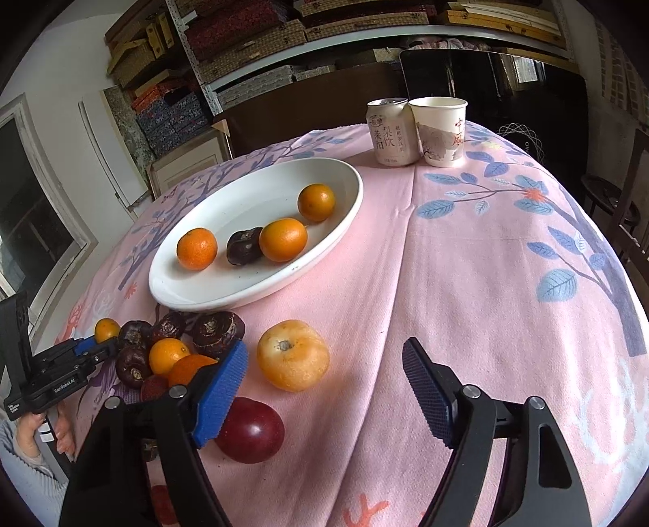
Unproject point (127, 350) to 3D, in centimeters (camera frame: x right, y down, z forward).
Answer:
(-17.2, 6.4, 15.9)

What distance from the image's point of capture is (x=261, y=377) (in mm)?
156

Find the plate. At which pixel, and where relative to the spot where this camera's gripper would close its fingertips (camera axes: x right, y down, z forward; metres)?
(252,292), offset (-0.051, -0.026, 0.032)

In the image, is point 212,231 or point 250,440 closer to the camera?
point 250,440

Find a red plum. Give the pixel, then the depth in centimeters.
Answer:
[252,430], 10.2 centimeters

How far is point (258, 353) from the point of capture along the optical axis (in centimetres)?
13.6

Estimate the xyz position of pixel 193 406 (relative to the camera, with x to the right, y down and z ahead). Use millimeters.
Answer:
(-43, 43, 65)

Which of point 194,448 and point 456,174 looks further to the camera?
point 456,174

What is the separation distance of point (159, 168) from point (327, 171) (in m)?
1.422

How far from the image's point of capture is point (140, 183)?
118.2 cm

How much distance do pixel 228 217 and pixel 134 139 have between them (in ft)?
5.002

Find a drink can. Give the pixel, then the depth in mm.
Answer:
(392, 134), 268 mm

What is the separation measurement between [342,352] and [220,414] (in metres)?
0.090

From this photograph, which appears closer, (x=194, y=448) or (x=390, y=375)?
(x=194, y=448)

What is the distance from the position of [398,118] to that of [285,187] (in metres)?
0.177

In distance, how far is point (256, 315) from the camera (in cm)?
19.5

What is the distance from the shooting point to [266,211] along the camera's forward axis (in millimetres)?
300

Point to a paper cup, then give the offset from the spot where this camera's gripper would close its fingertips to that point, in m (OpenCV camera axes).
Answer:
(440, 132), offset (0.130, -0.202, 0.101)

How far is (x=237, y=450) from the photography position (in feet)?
0.320

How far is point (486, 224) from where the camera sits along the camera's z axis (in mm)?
178

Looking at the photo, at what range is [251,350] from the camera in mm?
173

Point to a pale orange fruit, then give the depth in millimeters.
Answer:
(292,355), 127 millimeters
